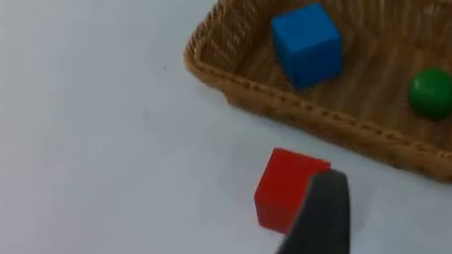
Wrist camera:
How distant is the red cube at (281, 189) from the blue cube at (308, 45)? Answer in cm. 13.7
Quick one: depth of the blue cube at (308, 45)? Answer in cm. 58.5
